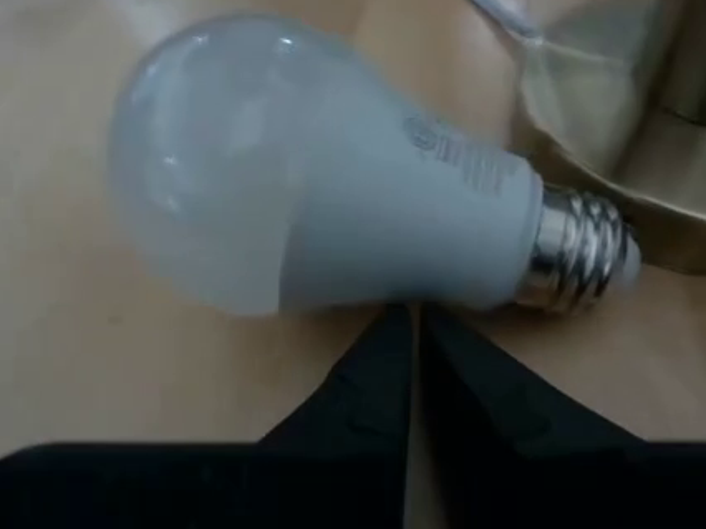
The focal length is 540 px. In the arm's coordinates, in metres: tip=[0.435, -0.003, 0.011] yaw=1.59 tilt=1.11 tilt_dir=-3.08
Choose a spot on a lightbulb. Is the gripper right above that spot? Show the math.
Lightbulb: pixel (323, 181)
Where the gripper would land: (411, 328)
Error right in the image ≈ -0.013 m
Error up in the image ≈ 0.004 m
Image right, in the arm's axes = (cos(yaw), sin(yaw)) = (cos(1.59), sin(1.59)) = (-0.019, 1.000)
Image up, in the arm's axes = (-sin(yaw), cos(yaw)) = (-1.000, -0.019)
Move = error right × image right + error up × image up = -0.013 × (-0.019, 1.000) + 0.004 × (-1.000, -0.019) = (-0.004, -0.013) m
Goal = tip + move = (0.435, -0.003) + (-0.004, -0.013) = (0.431, -0.016) m
Distance to move = √((-0.004)² + (-0.013)²) = 0.014 m
Lined up (within 0.02 m)? 0.014 < 0.02, so yes
